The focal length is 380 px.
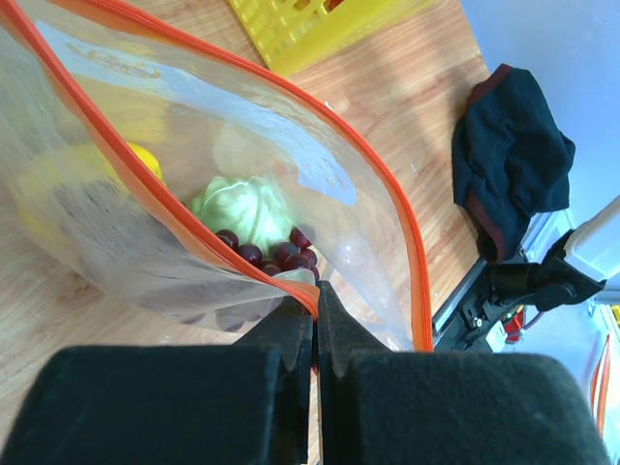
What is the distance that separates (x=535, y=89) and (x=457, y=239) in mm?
235

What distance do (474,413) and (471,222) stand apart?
588 millimetres

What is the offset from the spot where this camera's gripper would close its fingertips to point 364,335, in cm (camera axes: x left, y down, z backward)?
(-1.2, 0.5, 6.2)

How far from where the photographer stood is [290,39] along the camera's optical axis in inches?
13.56

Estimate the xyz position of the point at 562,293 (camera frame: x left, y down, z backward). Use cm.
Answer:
(-31.0, 7.2, -47.0)

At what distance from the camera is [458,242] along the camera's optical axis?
551mm

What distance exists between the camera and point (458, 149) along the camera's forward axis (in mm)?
559

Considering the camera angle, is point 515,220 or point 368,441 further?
point 515,220

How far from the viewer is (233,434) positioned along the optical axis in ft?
0.100

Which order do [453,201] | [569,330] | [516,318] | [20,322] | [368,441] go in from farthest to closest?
[569,330] > [516,318] > [453,201] > [20,322] > [368,441]

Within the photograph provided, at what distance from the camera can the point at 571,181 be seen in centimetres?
72.6

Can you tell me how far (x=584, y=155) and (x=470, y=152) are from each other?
11.97 inches

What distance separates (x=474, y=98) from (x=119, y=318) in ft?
1.777

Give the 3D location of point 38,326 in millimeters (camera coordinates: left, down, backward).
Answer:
(196, 64, -264)

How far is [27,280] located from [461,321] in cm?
49.8

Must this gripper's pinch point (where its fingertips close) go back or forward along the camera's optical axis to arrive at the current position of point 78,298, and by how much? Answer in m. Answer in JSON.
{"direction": "forward", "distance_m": 0.130}

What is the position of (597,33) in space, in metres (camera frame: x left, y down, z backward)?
(-0.438, -0.315, -0.583)

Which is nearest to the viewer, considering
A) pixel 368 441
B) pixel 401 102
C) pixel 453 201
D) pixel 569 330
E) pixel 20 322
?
pixel 368 441

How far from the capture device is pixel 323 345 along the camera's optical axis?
82mm

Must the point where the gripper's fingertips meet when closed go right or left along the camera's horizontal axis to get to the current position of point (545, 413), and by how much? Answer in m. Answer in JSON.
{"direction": "right", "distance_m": 0.020}

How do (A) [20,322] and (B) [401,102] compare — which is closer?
(A) [20,322]

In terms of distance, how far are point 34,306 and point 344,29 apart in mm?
310

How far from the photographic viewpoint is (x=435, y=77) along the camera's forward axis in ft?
1.848

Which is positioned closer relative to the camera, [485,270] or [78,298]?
[78,298]

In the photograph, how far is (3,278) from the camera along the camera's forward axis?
0.256 meters

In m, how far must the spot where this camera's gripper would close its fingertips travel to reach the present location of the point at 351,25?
0.234

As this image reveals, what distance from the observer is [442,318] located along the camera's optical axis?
20.18 inches
